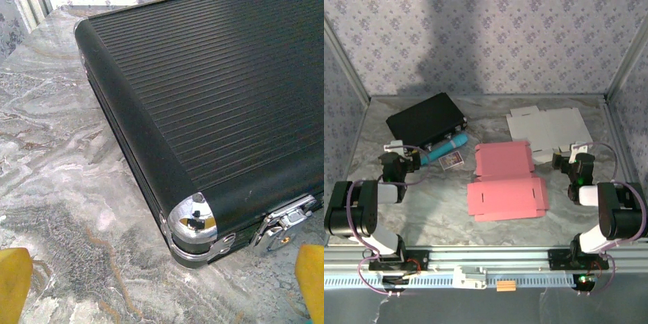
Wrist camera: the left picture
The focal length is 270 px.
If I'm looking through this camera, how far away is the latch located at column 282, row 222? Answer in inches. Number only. 4.7
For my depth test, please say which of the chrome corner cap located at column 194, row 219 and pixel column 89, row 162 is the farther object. pixel column 89, row 162
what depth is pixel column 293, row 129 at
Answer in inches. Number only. 5.0
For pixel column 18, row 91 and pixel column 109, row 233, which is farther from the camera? pixel column 18, row 91
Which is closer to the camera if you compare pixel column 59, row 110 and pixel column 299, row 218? pixel column 299, row 218
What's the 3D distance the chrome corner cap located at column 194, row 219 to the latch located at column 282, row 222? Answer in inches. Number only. 1.7
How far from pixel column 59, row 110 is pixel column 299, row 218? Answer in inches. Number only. 8.5
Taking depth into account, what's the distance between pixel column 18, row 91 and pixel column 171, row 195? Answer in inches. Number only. 9.4
